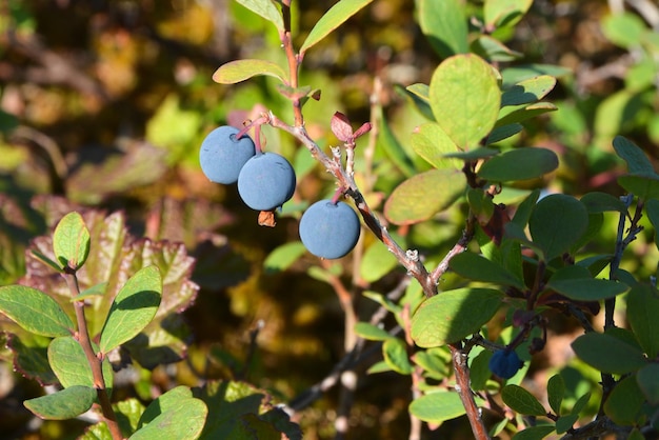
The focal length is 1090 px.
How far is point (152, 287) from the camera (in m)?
0.169
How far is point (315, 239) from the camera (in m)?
0.162
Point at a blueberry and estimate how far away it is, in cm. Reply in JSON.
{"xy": [330, 228], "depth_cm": 16.1}
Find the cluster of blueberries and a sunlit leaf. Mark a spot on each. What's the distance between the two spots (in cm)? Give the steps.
Cluster of blueberries: pixel (277, 191), depth ~ 16.2 cm
Sunlit leaf: pixel (247, 71), depth ~ 16.6 cm
Difference across the image ~ 1.9 cm
Depth difference = 16.6 - 16.2 = 0.4 cm
Distance = sqrt(difference across the image**2 + depth difference**2) = sqrt(1.9**2 + 0.4**2) = 1.9 cm
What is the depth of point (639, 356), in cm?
15.7
